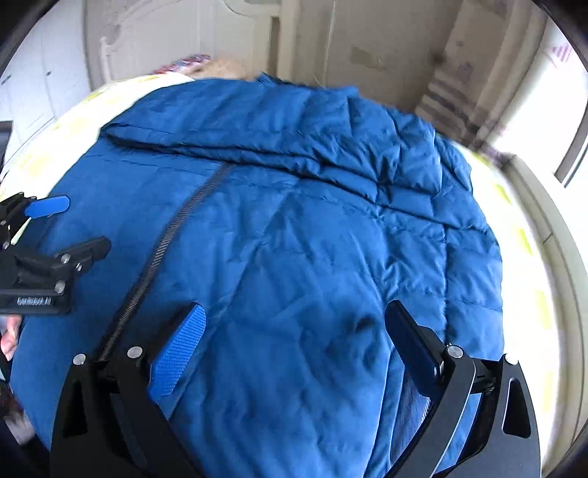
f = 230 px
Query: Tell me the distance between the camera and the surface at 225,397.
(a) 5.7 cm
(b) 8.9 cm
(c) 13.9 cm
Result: (b) 8.9 cm
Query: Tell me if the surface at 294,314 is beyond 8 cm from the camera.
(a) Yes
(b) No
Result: (a) Yes
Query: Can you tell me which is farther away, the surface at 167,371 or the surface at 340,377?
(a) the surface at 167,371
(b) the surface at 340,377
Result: (b) the surface at 340,377
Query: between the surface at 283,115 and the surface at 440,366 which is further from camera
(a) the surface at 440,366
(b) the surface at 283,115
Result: (b) the surface at 283,115
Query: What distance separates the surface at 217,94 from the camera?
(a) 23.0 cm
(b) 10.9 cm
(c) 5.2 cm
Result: (a) 23.0 cm
